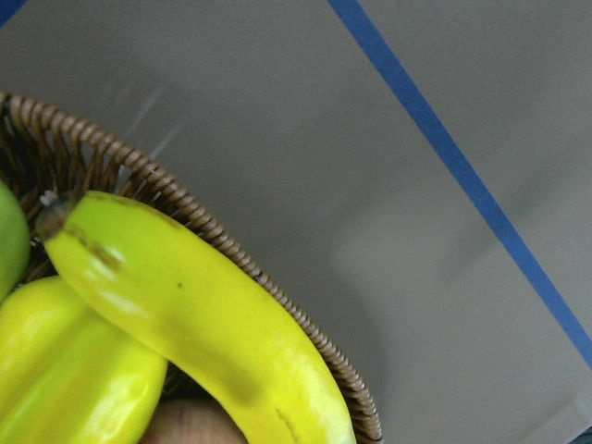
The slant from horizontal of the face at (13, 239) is 63 degrees.
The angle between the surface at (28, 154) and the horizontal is 34 degrees.
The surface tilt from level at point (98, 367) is 31 degrees.
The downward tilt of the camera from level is 69 degrees.
